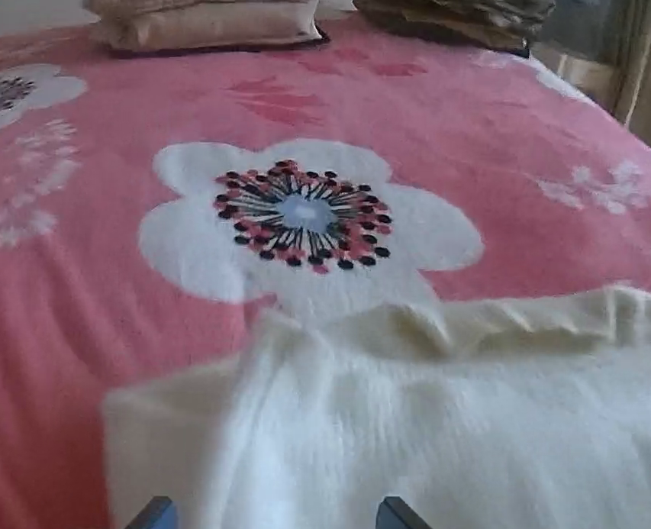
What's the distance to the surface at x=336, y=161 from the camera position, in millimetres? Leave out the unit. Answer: 491
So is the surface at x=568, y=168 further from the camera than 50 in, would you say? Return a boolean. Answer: false
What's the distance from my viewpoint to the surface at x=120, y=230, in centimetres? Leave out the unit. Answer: 37.7
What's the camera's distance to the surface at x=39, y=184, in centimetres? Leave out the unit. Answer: 41.8
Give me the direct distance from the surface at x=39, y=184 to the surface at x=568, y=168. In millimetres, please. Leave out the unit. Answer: 487
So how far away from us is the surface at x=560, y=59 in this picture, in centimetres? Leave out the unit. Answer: 160.4
